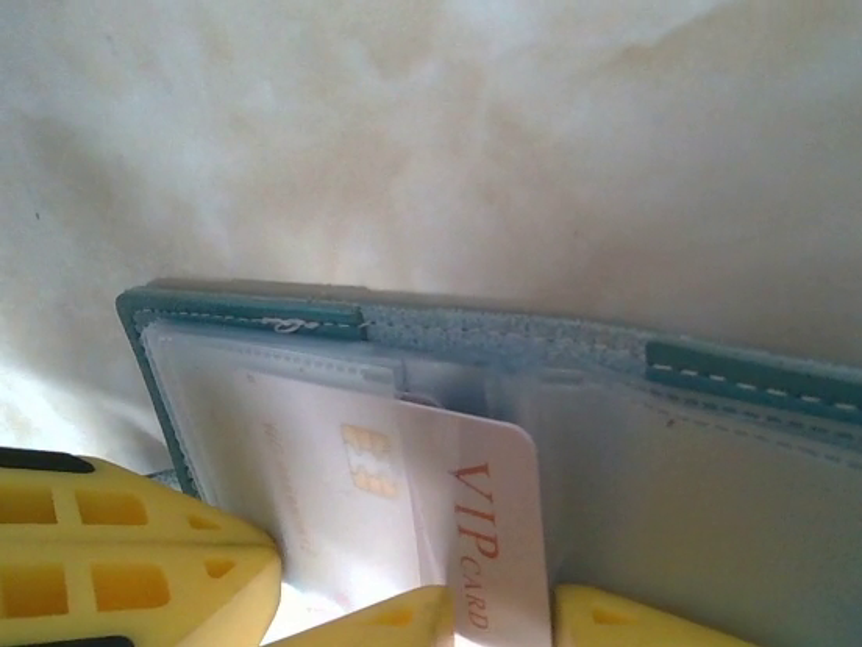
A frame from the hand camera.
horizontal and vertical fingertip correction for the credit card at (469, 469) - left 0.5 centimetres, up 2.6 centimetres
end effector line-up move for the card holder at (781, 469) - right 3.0 centimetres, up 3.4 centimetres
